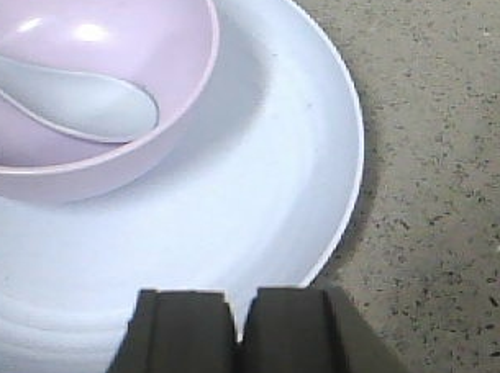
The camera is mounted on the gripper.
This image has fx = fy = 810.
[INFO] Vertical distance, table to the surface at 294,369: 0.203 meters
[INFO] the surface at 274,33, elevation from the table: 0.020 meters
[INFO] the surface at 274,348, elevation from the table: 0.201 meters
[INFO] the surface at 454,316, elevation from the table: 0.000 meters
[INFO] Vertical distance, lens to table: 0.297 meters
